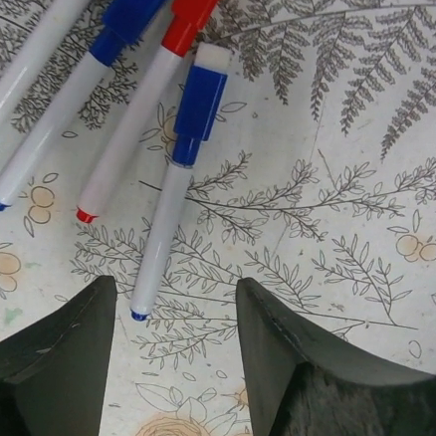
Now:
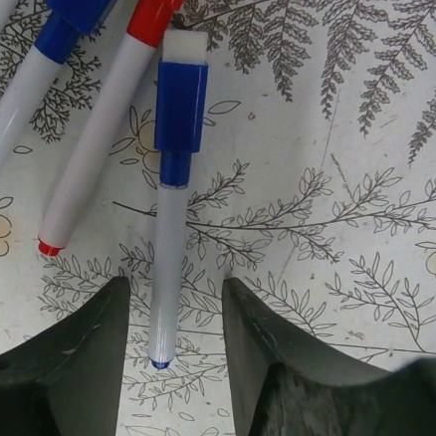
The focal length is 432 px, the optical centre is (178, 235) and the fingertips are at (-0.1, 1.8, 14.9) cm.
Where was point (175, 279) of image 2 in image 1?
[186, 249]
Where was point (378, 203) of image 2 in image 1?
[356, 191]
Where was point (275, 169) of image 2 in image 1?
[272, 159]
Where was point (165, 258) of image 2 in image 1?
[178, 229]
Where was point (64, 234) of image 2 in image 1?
[97, 206]
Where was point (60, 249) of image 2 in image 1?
[94, 217]
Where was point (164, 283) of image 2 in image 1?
[177, 252]
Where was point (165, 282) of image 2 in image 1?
[178, 251]
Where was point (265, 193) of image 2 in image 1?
[263, 179]
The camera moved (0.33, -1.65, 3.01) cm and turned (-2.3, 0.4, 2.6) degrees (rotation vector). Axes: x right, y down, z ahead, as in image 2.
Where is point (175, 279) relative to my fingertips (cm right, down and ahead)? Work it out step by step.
In image 1: (186, 249)
Lens distortion: small
Without the rotation = (186, 249) rotated by (2.3, -0.4, -2.6) degrees = (183, 231)
Shift in y = 231 - 279 = -48 px
Pixels from centre = 231 - 235 = -4 px
Depth = (focal length * move down - pixels from centre * move ahead) / shift = (432 * (-1.65) - (-4) * 3.01) / (-48) = (-712.8 - (-12.04)) / (-48) = -700.76 / (-48) = 14.6 cm
Right of the camera = (x - centre x) * depth / focal length = (175 - 178) * 14.6 / 432 = -0.1 cm
Down from the camera = (y - centre y) * depth / focal length = (279 - 235) * 14.6 / 432 = 1.5 cm
From the fingertips = (right, down, depth) - fingertips = (-0.1, 1.5, 14.6) - (-0.1, 1.8, 14.9) = (0.0, -0.3, -0.3) cm
Would closing now pinch that exact spot? yes
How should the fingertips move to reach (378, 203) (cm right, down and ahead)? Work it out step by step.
In image 1: (356, 191)
Lens distortion: small
Without the rotation = (356, 191) rotated by (2.3, -0.4, -2.6) degrees = (351, 166)
Shift in y = 166 - 203 = -37 px
Pixels from centre = 166 - 235 = -69 px
Depth = (focal length * move down - pixels from centre * move ahead) / shift = (432 * (-1.65) - (-69) * 3.01) / (-37) = (-712.8 - (-207.69)) / (-37) = -505.11 / (-37) = 13.7 cm
Right of the camera = (x - centre x) * depth / focal length = (378 - 178) * 13.7 / 432 = 6.3 cm
Down from the camera = (y - centre y) * depth / focal length = (203 - 235) * 13.7 / 432 = -1.0 cm
From the fingertips = (right, down, depth) - fingertips = (6.3, -1.0, 13.7) - (-0.1, 1.8, 14.9) = (6.4, -2.8, -1.2) cm
Would closing now pinch that exact spot? no
